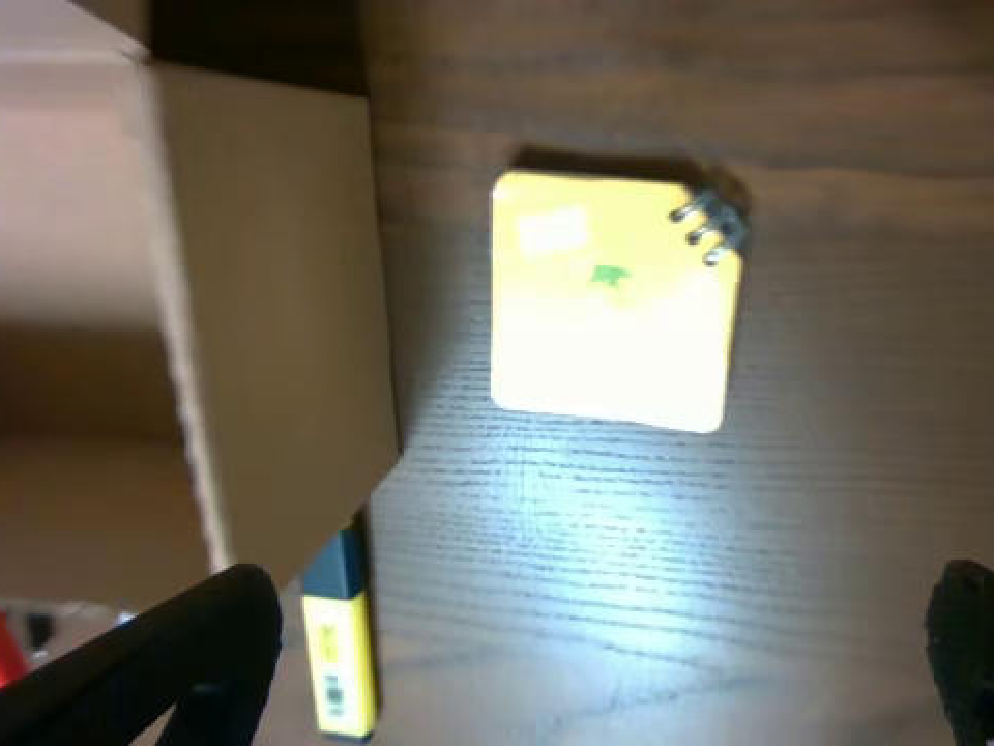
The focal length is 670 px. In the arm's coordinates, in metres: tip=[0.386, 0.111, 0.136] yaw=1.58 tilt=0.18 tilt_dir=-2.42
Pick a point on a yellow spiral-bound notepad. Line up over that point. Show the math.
Yellow spiral-bound notepad: at (614, 247)
Going straight down, the gripper lands at: (649, 356)
Gap right in the picture ≈ -0.012 m
Gap up in the picture ≈ 0.037 m
Picture right, in the arm's axes = (cos(yaw), sin(yaw)) = (cos(1.58), sin(1.58)) = (-0.009, 1.000)
Picture up, in the arm's axes = (-sin(yaw), cos(yaw)) = (-1.000, -0.009)
Move = gap right × picture right + gap up × picture up = -0.012 × (-0.009, 1.000) + 0.037 × (-1.000, -0.009) = (-0.037, -0.012) m
Goal = tip + move = (0.386, 0.111) + (-0.037, -0.012) = (0.349, 0.099) m
Distance to move = √((-0.037)² + (-0.012)²) = 0.039 m
Lined up already (within 0.02 m)? 0.039 ≥ 0.02, so no
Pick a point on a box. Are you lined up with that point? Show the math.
Box: at (112, 206)
Going straight down, the gripper lands at: (649, 356)
Gap right in the picture ≈ -0.197 m
Gap up in the picture ≈ 0.049 m
Picture right, in the arm's axes = (cos(yaw), sin(yaw)) = (cos(1.58), sin(1.58)) = (-0.009, 1.000)
Picture up, in the arm's axes = (-sin(yaw), cos(yaw)) = (-1.000, -0.009)
Move = gap right × picture right + gap up × picture up = -0.197 × (-0.009, 1.000) + 0.049 × (-1.000, -0.009) = (-0.047, -0.197) m
Goal = tip + move = (0.386, 0.111) + (-0.047, -0.197) = (0.339, -0.086) m
Distance to move = √((-0.047)² + (-0.197)²) = 0.203 m
Lined up (within 0.02 m)? 0.203 ≥ 0.02, so no
